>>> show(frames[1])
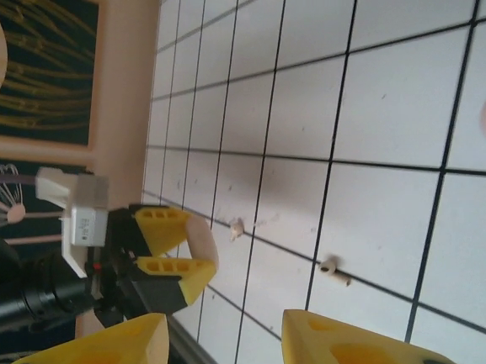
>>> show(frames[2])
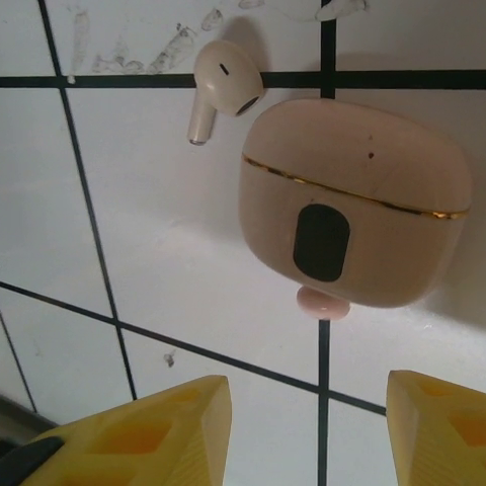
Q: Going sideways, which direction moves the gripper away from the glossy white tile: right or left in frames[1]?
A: left
